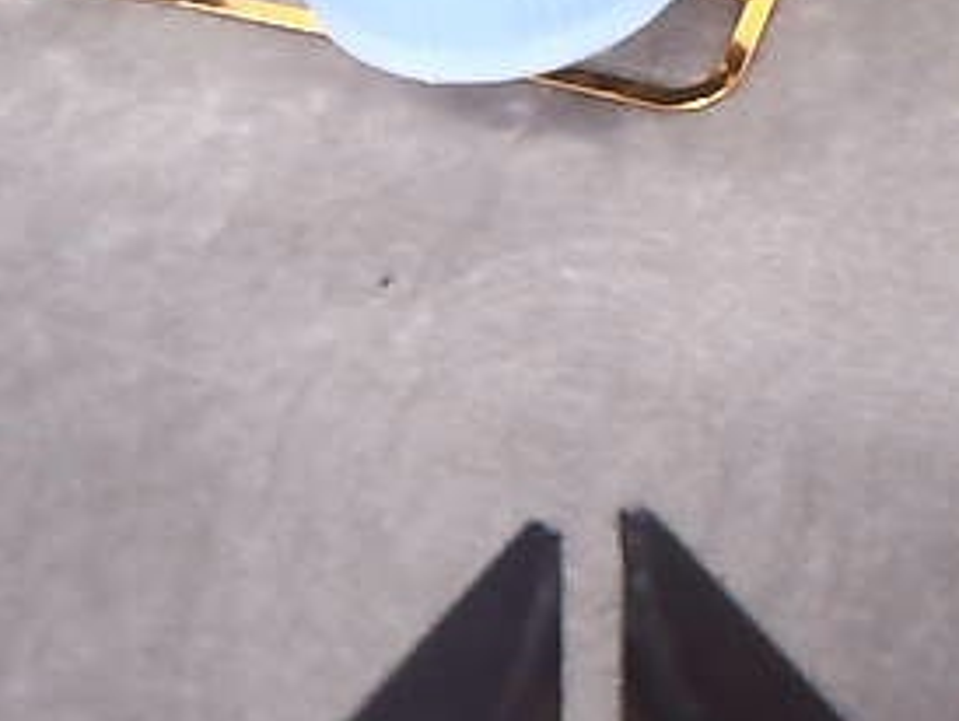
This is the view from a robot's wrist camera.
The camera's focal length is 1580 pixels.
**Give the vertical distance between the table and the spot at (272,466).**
0.0 cm

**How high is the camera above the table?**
25.5 cm

